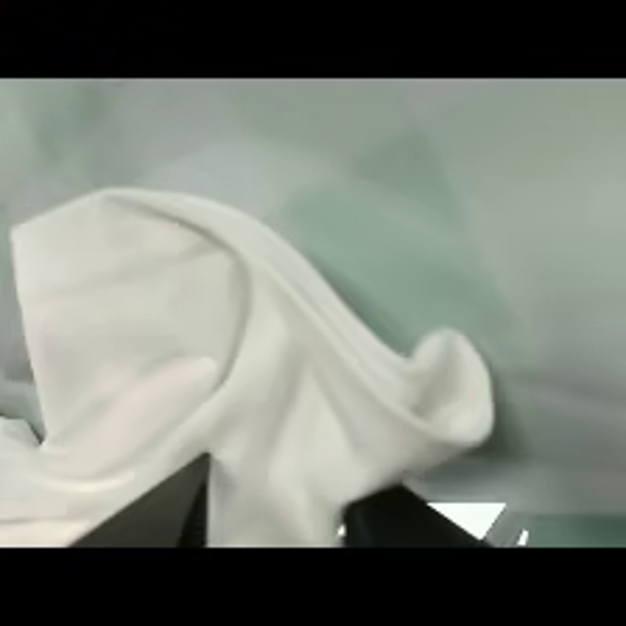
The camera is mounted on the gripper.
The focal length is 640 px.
| the spot at pixel (149, 507) depth (from camera) | 0.149 m. |
| estimated depth of the spot at pixel (183, 484) | 0.165 m. |
| the spot at pixel (127, 526) observed depth | 0.138 m. |
| the spot at pixel (440, 523) observed depth | 0.142 m. |
